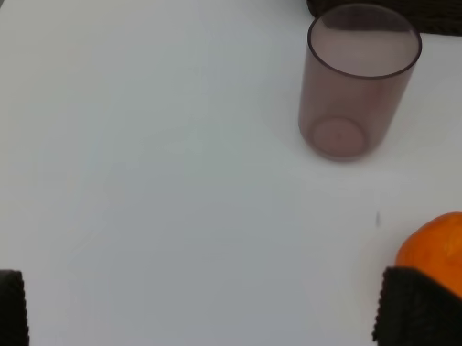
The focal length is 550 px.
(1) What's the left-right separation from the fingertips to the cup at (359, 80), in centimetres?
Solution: right 10.1
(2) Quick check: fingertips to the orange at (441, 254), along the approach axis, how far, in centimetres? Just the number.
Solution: 16.7
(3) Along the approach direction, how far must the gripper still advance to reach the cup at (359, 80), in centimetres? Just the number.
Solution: 22.5
